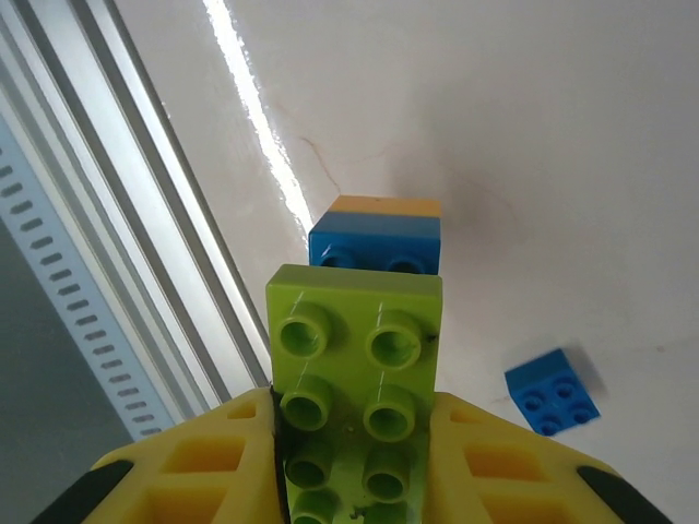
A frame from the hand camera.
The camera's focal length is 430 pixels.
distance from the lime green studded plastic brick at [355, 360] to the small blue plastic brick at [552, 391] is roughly 16.5 cm
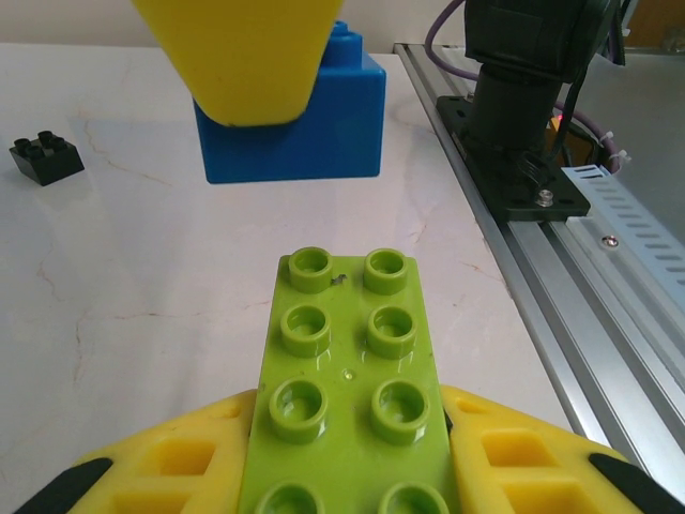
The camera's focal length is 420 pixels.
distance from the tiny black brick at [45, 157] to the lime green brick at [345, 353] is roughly 30.8 cm
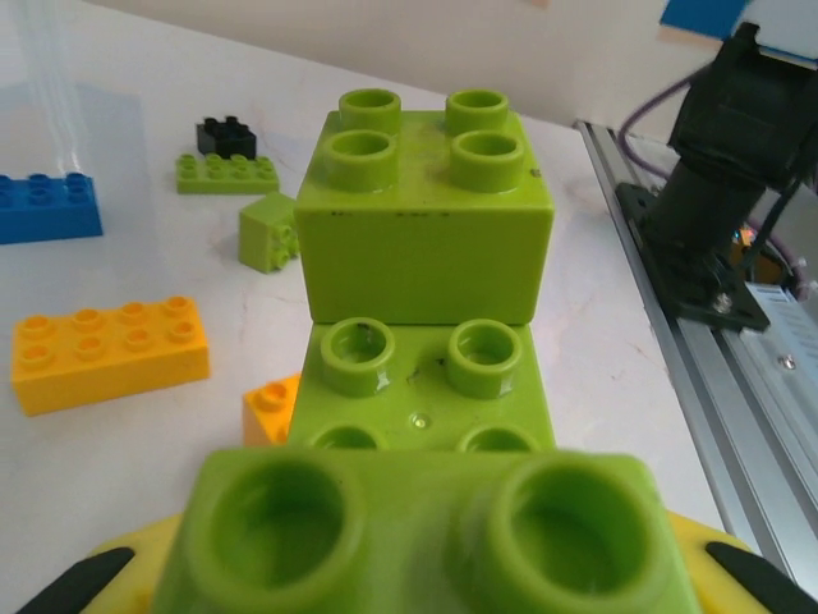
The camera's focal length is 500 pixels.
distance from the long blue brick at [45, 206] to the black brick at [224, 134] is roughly 13.0 cm
